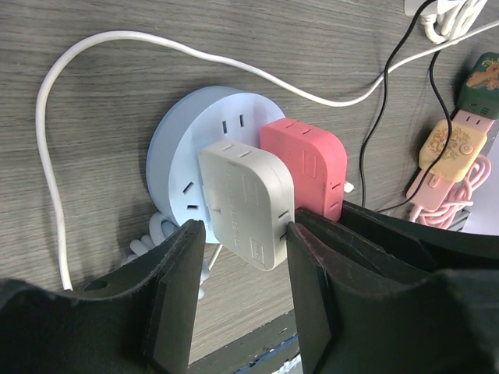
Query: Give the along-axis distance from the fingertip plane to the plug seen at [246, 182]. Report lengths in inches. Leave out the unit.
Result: 0.4
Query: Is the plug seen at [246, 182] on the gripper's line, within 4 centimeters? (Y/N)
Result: Y
